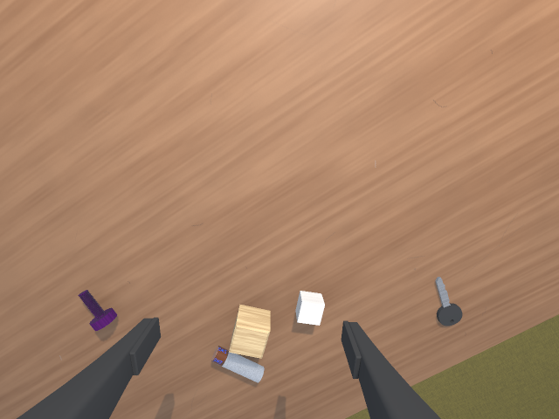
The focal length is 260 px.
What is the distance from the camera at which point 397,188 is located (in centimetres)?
21.2

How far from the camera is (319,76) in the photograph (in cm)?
18.8

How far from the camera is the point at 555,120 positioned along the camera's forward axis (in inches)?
7.90

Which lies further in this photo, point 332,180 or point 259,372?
point 259,372

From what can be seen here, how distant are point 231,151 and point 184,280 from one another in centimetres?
12.2

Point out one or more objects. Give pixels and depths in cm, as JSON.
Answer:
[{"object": "key", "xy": [446, 306], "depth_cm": 24.0}, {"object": "battery", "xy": [238, 364], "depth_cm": 24.0}, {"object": "bolt", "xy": [98, 312], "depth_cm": 22.2}, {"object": "block", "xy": [309, 307], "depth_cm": 22.1}]

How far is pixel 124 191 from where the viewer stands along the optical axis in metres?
0.207

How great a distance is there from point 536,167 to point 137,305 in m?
0.363

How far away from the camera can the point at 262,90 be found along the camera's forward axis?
0.190m

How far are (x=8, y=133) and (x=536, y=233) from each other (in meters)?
0.439

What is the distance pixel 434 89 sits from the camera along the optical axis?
0.192m

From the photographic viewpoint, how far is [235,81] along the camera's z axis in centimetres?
18.7

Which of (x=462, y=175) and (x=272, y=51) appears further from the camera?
(x=462, y=175)

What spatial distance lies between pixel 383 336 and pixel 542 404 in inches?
66.22

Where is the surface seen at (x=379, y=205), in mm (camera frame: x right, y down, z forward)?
(84, -3, 215)

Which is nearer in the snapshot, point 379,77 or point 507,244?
point 379,77

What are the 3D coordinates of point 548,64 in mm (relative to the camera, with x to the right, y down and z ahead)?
(199, -108, 190)

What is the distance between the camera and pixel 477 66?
7.45 inches
